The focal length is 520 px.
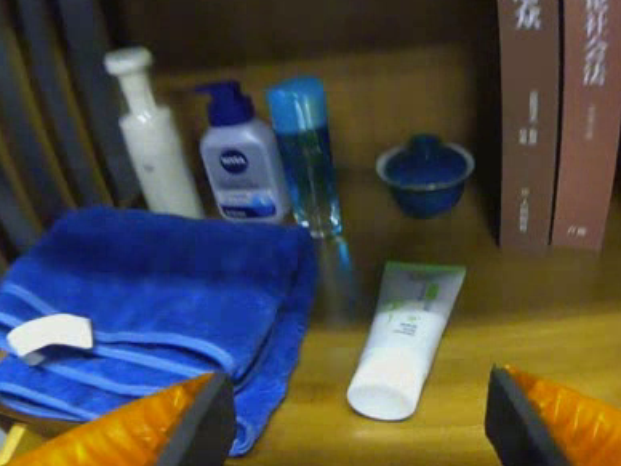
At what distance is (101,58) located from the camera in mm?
435

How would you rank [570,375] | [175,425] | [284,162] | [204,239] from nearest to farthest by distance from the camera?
[175,425] → [570,375] → [204,239] → [284,162]

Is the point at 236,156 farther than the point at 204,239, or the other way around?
the point at 236,156

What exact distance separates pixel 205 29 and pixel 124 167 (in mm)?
165

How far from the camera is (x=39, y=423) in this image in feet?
0.910

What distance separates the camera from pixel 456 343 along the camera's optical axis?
0.296 metres

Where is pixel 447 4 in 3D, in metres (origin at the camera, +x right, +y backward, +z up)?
(0.113, -0.392, 0.220)

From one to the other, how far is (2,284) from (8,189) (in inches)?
3.67

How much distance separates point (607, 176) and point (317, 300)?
0.215 meters

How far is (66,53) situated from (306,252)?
272mm

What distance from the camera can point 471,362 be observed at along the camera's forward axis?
28.2cm

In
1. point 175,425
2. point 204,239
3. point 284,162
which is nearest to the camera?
point 175,425

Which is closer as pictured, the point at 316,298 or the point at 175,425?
the point at 175,425

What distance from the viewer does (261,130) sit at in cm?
39.2

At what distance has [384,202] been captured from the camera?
43.4cm

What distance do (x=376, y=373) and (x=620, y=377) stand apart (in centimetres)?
13.6

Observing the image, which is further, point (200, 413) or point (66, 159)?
point (66, 159)

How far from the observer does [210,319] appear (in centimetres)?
26.4

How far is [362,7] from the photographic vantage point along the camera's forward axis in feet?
1.336

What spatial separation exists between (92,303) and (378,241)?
0.695ft

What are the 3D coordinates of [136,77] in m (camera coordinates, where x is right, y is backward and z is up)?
(-0.131, -0.356, 0.127)

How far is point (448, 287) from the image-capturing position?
0.326 metres

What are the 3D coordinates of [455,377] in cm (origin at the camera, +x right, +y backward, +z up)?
(7.8, -27.5, -9.4)
